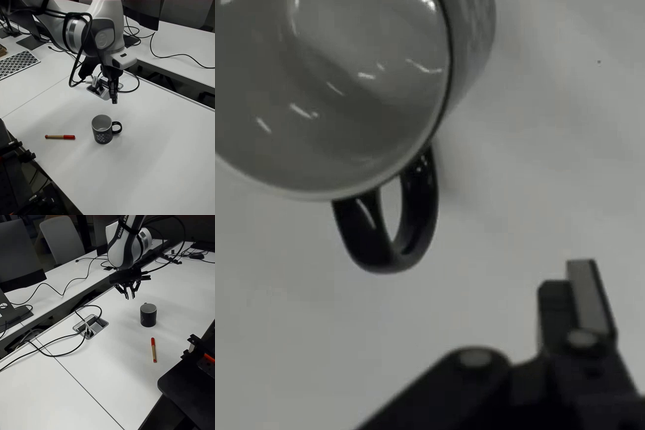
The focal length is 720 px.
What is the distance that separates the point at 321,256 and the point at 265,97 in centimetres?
9.6

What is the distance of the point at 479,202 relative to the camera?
302 mm

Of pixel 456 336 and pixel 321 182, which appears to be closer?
pixel 321 182

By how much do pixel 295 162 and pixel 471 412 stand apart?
143 mm

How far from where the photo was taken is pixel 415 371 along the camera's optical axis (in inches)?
13.34

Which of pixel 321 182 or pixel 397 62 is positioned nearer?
pixel 321 182

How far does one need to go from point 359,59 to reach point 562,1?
8.1cm

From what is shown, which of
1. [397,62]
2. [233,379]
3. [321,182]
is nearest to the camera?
[321,182]

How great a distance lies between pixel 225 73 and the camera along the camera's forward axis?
0.770ft

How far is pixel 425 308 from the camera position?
32.6 centimetres

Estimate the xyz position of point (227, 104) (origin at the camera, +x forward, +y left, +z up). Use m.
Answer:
(0.230, 0.061, 0.034)

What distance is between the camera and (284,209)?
32.2 centimetres

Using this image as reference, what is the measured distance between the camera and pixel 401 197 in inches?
12.04

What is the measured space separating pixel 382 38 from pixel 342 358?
151mm

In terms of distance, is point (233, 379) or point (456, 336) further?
point (233, 379)

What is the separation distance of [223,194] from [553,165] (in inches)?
5.68

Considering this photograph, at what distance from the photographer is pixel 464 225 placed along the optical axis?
0.307 meters

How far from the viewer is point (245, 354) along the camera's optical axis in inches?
14.02

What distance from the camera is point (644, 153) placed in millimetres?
279

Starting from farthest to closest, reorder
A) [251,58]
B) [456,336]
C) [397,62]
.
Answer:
[456,336]
[397,62]
[251,58]

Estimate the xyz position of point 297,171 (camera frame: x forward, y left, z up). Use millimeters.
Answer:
(228, 40, 13)

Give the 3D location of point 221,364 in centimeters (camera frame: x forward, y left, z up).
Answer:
(36.1, 9.9, -7.2)

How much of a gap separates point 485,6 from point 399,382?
179 millimetres
